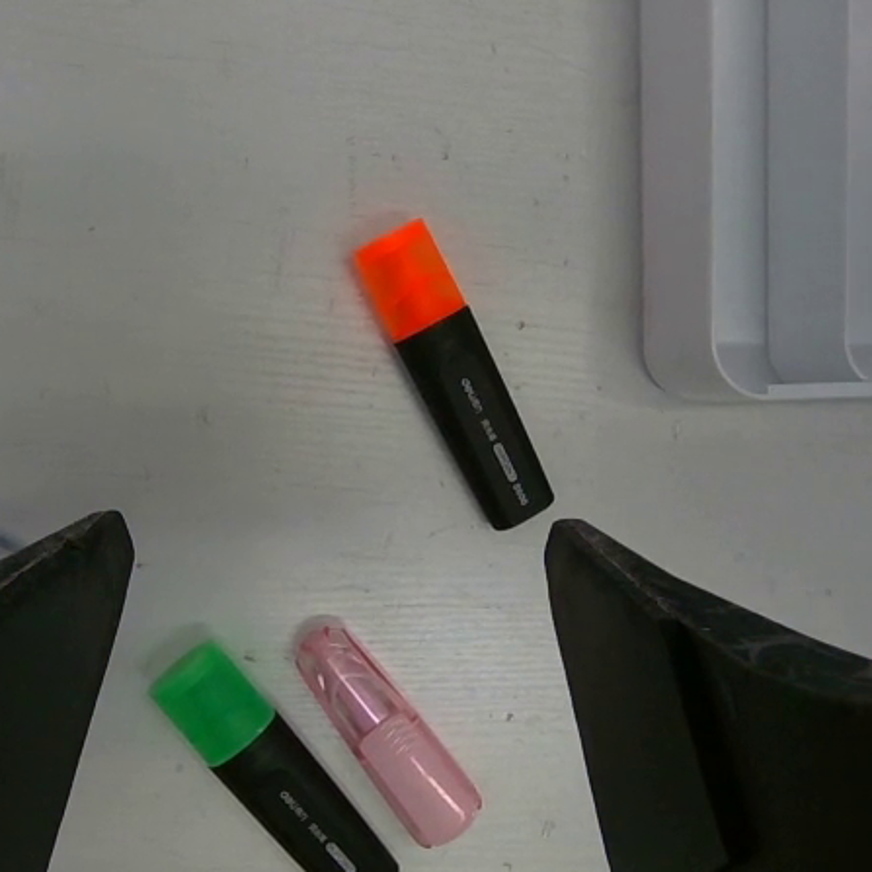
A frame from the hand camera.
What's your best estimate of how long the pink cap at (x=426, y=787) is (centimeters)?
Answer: Somewhere around 8.6 centimeters.
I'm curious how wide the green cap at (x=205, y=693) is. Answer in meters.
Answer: Around 0.034 meters, I'd say.
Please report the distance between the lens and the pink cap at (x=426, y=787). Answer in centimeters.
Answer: It's roughly 25.3 centimeters from the lens.
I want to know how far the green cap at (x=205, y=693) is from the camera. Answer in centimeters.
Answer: Estimated at 23.8 centimeters.
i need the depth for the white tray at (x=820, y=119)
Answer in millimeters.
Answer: It's roughly 251 millimeters from the lens.
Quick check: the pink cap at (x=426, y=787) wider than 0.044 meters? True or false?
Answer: False
